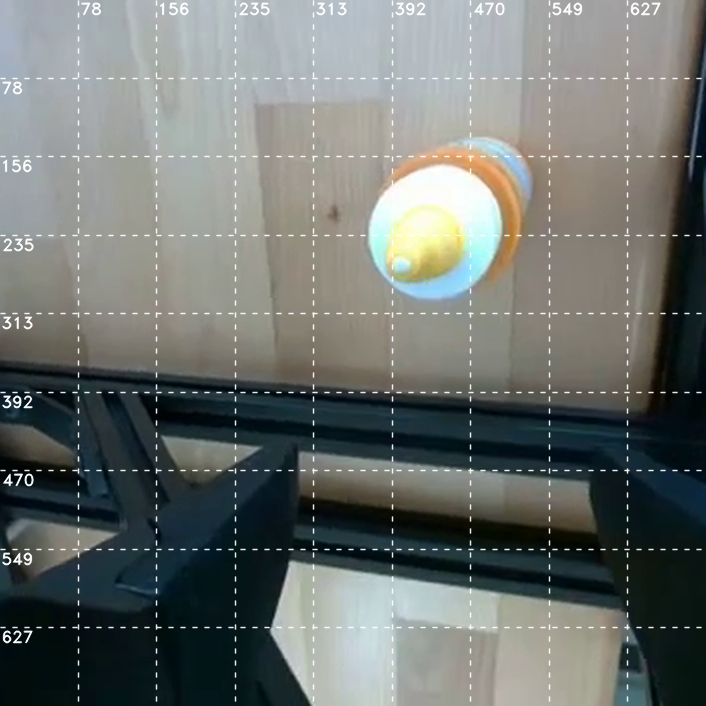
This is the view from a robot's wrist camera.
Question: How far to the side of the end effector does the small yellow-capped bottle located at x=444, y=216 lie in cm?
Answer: That's 0.2 centimeters right.

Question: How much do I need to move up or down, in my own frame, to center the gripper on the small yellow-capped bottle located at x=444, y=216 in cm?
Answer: Offset is 3.9 centimeters up.

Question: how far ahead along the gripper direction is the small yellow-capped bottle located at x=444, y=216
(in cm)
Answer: 3.4 centimeters.

